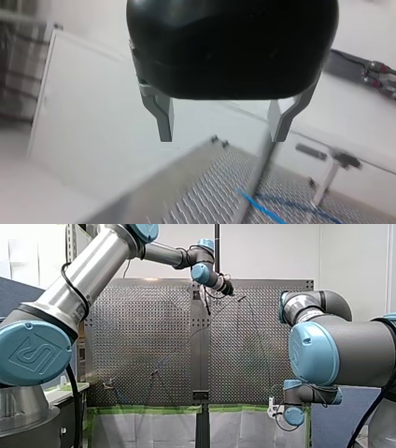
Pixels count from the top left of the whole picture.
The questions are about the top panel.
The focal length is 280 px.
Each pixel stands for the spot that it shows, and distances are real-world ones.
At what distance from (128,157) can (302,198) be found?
99.3 cm

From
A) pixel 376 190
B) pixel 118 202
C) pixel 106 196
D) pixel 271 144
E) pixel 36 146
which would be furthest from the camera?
pixel 36 146

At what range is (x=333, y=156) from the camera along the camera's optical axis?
47.3 centimetres

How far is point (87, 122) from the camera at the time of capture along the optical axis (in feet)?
4.61

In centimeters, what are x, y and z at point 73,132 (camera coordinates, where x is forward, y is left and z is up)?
(143.8, 64.6, -6.1)

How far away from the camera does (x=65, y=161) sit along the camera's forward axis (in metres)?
1.47

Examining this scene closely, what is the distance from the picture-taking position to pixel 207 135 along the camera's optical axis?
1238mm

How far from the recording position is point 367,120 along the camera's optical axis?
1.24m

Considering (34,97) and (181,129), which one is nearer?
(181,129)

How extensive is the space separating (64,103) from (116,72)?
0.34 metres

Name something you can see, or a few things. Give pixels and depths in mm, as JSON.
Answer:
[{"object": "upright post", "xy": [256, 180], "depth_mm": 222}]

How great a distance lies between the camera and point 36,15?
1.70 m

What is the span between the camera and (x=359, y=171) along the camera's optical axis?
1.05m

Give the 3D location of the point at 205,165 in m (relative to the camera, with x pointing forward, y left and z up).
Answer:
(0.520, -0.009, -0.081)

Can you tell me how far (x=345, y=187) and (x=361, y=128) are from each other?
31.6 cm

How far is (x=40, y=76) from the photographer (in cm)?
170.8

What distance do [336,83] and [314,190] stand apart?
32.21 inches

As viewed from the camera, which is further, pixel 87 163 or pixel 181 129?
pixel 87 163
